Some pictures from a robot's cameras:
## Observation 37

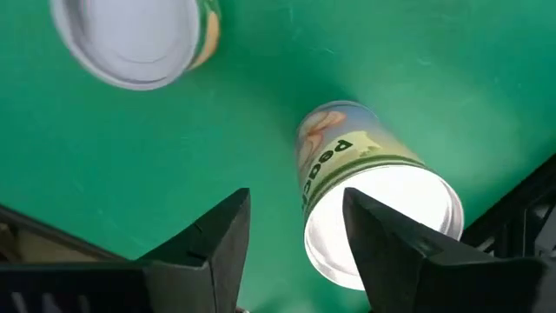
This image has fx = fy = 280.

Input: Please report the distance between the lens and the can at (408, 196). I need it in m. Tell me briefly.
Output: Around 0.132 m.
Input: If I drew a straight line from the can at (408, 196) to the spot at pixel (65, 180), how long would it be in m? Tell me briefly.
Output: Around 0.279 m.
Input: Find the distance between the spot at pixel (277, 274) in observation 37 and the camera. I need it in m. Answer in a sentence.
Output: The spot at pixel (277, 274) in observation 37 sits about 0.284 m away.
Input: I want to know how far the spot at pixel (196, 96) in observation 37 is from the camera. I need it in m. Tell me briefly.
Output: Around 0.211 m.
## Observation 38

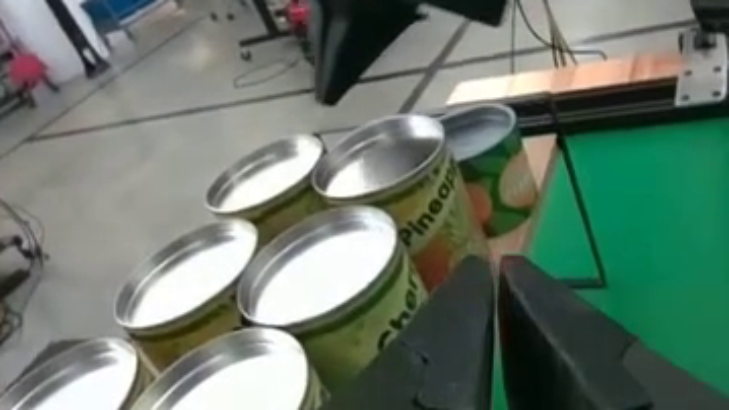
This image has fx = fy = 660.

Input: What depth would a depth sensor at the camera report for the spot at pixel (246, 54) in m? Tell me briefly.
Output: 4.609 m from the camera.
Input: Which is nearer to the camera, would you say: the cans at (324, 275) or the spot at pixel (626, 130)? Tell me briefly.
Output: The cans at (324, 275) are the nearer one.
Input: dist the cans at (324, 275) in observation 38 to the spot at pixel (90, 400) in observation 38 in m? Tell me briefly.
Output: Around 0.094 m, point to point.
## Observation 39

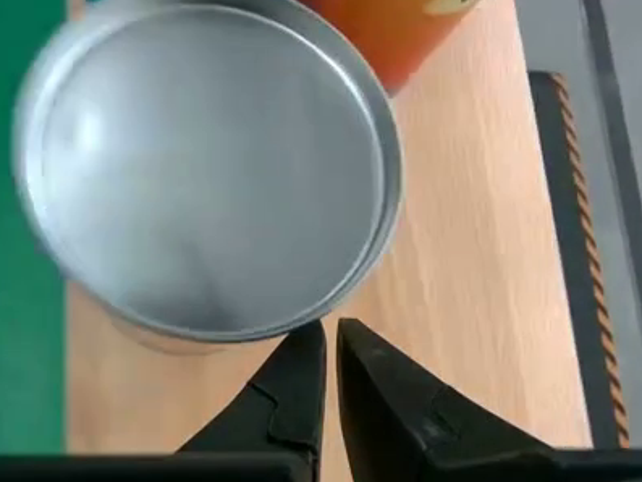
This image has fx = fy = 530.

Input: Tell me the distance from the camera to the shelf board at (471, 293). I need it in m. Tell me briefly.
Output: About 0.221 m.
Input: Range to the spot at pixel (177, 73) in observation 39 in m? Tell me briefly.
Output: Somewhere near 0.103 m.
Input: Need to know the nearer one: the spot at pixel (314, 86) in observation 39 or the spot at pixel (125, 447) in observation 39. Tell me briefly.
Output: Should be the spot at pixel (314, 86) in observation 39.
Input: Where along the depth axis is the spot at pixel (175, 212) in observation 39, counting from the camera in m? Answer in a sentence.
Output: The camera is 0.099 m from the spot at pixel (175, 212) in observation 39.
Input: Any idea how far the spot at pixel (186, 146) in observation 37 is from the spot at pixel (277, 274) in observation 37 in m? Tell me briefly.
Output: Approximately 0.157 m.
